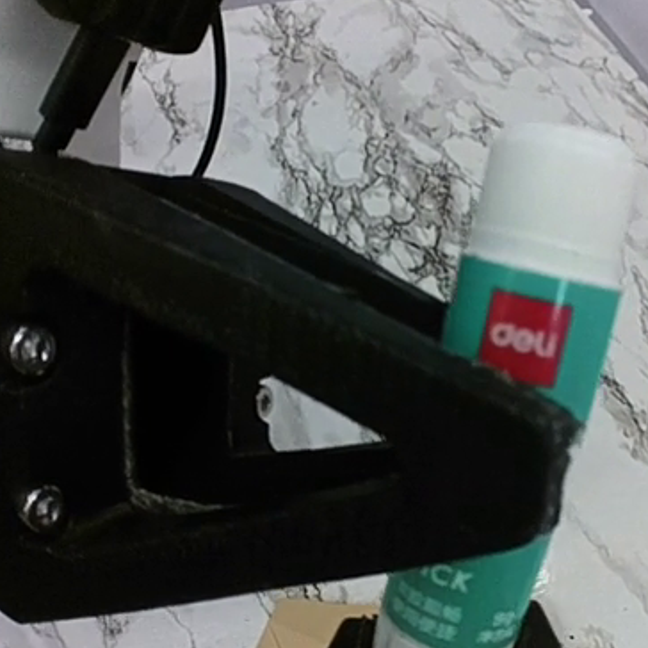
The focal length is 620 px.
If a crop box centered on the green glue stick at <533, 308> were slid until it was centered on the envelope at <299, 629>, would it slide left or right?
left
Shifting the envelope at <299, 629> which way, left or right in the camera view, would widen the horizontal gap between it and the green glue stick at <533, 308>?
left
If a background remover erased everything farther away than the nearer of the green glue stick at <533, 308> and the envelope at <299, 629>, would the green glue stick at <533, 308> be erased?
no
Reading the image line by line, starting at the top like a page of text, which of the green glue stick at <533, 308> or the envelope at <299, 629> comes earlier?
the green glue stick
